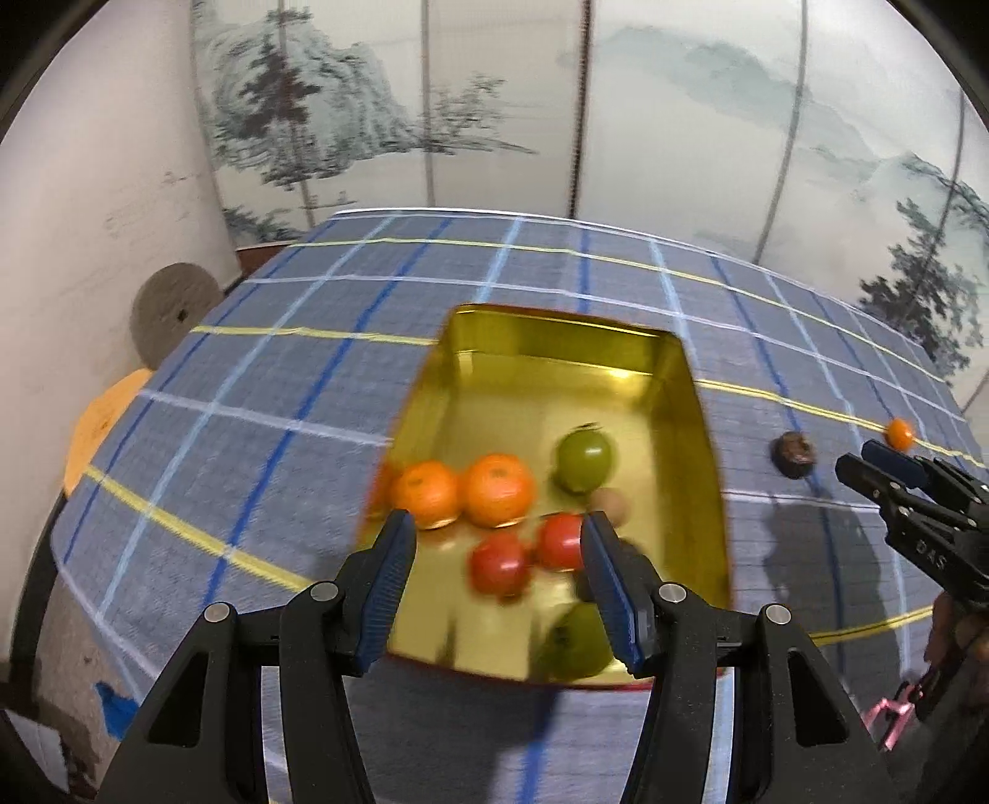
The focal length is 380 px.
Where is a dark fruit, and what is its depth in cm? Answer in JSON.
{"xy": [795, 455], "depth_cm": 22.1}
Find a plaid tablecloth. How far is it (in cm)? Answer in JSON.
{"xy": [260, 396], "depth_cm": 27.9}
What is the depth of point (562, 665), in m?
0.142
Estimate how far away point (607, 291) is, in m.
0.386
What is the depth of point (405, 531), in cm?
10.5
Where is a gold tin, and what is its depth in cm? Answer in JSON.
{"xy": [693, 396], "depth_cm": 22.5}
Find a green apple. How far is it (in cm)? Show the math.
Position in the image: (585, 461)
Edges: (563, 436), (600, 486)
Size in pixels = √((600 - 563)² + (486 - 436)²) = 62 px
True size ≈ 3.6 cm
Distance = focal length × true size / size in pixels = 380 × 3.6 / 62 = 22.1 cm
